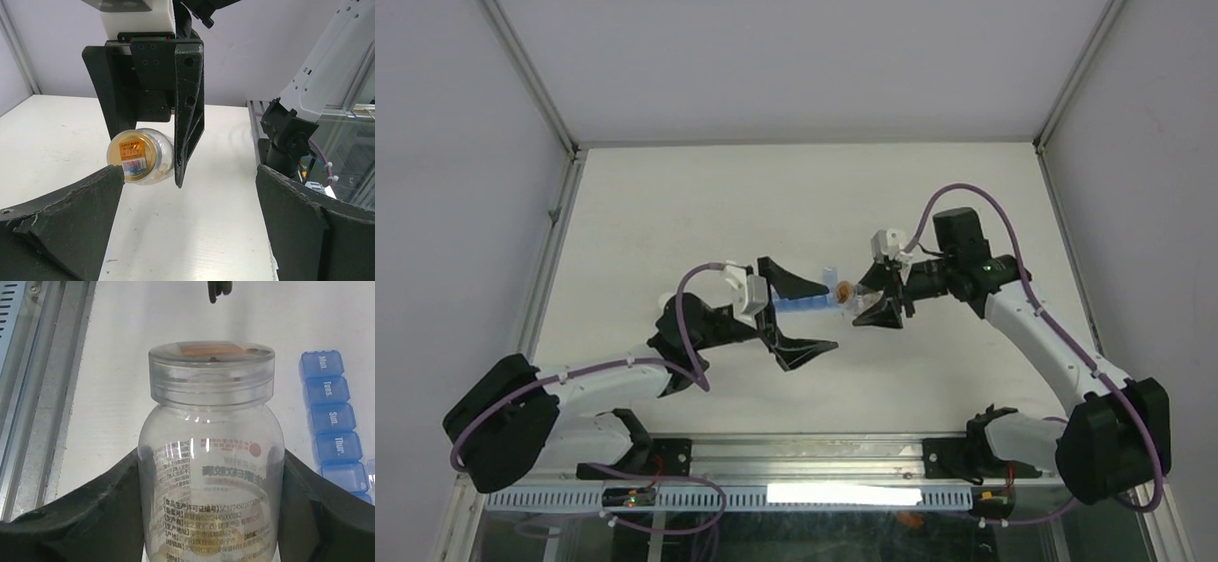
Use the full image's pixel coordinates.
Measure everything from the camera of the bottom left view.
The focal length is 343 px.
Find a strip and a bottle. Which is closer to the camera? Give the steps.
Strip: at (333, 418), depth ≈ 31.6 cm
Bottle: at (211, 490), depth ≈ 9.9 cm
Comparison: 9.9 < 31.6
Answer: bottle
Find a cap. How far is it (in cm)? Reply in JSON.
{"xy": [211, 364], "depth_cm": 9.1}
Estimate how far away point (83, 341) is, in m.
0.387
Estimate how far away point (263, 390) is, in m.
0.099
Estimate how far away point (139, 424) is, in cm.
34.6
